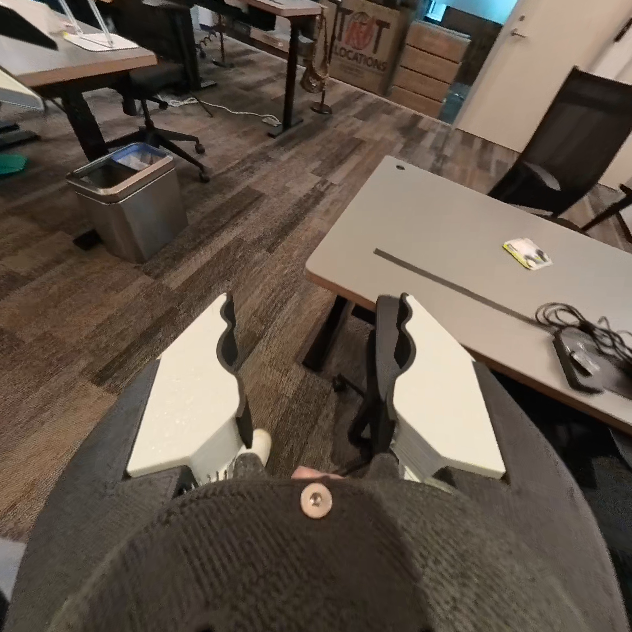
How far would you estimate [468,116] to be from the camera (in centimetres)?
336.5

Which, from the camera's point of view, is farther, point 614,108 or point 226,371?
point 614,108

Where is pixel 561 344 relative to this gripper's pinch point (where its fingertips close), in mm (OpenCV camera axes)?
(562, 80, 454)

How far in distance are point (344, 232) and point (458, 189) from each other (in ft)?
1.935

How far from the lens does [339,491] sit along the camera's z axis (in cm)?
5.1

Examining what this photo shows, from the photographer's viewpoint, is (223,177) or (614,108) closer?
(614,108)

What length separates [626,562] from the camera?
0.861 ft

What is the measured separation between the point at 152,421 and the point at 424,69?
4.645 meters

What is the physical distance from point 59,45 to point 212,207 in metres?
0.828

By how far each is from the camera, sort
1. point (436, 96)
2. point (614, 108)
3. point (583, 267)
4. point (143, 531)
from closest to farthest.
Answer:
point (143, 531), point (583, 267), point (614, 108), point (436, 96)

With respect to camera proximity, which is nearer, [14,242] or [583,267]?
[583,267]

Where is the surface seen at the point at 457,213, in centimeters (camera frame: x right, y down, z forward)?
(47.6, -34.4, 89.3)

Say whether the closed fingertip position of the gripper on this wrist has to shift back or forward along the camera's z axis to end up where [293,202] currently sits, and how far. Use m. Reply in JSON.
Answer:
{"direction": "forward", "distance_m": 1.743}

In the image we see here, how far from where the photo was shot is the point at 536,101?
303.8cm

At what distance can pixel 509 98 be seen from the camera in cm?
311.4

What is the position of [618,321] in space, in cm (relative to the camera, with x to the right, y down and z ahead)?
(82.3, 1.4, 72.2)

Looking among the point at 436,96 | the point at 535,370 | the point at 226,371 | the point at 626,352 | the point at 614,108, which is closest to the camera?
the point at 226,371

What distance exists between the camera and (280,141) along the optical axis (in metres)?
2.381

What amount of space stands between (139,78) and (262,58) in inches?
133.54

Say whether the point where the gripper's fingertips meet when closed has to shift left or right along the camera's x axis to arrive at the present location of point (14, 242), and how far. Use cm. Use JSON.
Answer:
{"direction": "left", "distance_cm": 145.0}

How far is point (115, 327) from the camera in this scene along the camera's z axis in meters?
1.133

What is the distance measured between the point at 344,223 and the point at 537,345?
0.560m

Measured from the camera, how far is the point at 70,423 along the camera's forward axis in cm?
91.4

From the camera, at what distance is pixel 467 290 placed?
2.230 ft

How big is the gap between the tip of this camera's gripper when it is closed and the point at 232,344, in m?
0.063

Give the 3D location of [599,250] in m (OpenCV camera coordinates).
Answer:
(0.996, -0.229, 0.931)

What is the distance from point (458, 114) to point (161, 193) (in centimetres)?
377.9
